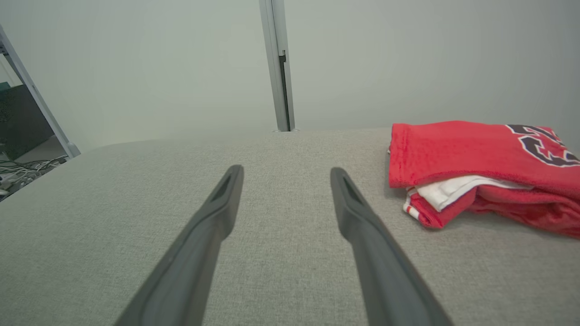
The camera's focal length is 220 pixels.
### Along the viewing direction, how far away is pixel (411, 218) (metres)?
0.239

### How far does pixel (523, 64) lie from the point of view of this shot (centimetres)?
58.5

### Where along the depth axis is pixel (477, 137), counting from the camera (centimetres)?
26.1

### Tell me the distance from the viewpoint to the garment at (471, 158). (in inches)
9.2

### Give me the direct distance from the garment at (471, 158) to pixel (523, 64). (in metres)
0.639

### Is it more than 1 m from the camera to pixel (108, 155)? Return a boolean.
False

